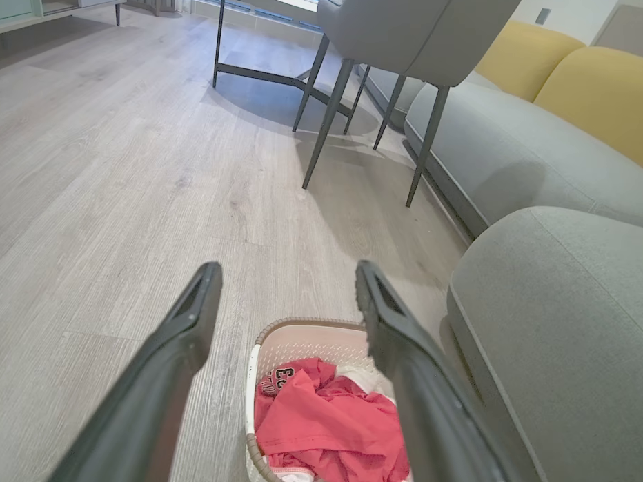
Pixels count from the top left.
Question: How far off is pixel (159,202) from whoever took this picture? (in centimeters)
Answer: 87.0 centimeters.

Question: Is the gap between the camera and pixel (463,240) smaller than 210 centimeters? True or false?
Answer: True.

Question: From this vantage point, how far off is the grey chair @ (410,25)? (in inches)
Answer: 33.4 inches.

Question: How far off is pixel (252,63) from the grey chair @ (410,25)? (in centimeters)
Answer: 162.6 centimeters.

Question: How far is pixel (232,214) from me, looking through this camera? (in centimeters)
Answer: 91.6 centimeters.

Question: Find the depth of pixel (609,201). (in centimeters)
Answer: 79.4 centimeters.

